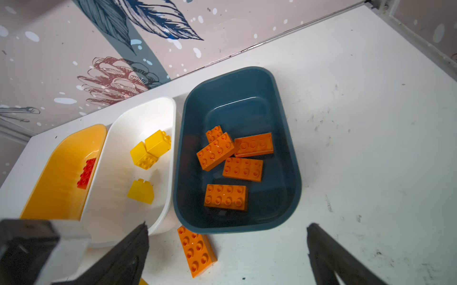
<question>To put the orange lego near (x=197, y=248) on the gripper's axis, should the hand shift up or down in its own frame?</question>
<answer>down</answer>
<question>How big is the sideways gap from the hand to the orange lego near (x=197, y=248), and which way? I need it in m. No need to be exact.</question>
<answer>0.04 left</answer>
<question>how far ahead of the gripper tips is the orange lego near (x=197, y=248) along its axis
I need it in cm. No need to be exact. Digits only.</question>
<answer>7</answer>
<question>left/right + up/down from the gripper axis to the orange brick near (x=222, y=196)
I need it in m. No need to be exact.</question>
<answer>0.01 left, 0.09 down</answer>
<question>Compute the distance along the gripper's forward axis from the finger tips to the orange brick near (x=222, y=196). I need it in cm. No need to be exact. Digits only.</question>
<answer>12</answer>
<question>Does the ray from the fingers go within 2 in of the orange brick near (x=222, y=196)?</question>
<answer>no</answer>
